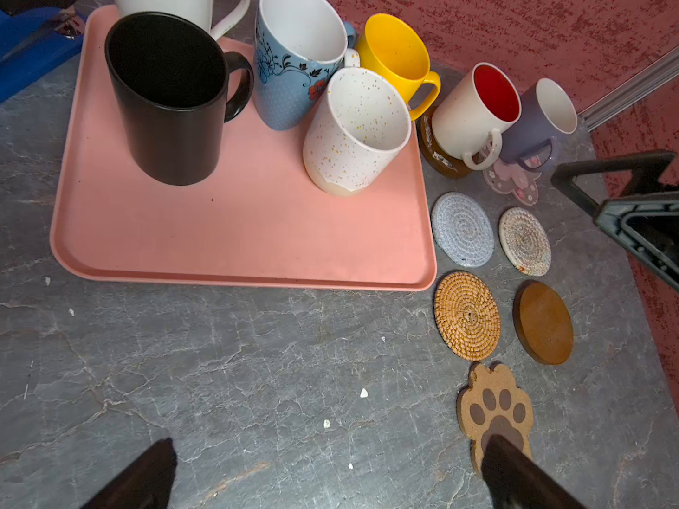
Query: Calculate the tool-frame translation, excluding approach, that aligns the gripper with the speckled mug located at 343,165. Use millimetres. Just the number. Use signs: + is right and up.
Result: (+17, +40)
Query: How far forward along the gripper's pointing direction does the beige woven coaster located at 467,316 sit relative to the gripper's fingertips, in millimetres? Just the number.
Result: 273
Query: left or right to line up w/ the pink tray located at 250,227?
Result: left
Query: How far does the beige woven coaster located at 467,316 sit to either side of the jaws, in millimetres? Just the number. Use signs: + is right.
Result: +179
Query: 200 millimeters forward along the gripper axis — would that still leave it short of the pink tray located at 250,227? Reply YES or NO.
Result: YES
Query: How far must I push the gripper forward so the fingertips line up with the speckled mug located at 343,165, in millimetres? Just the number.
Result: 258
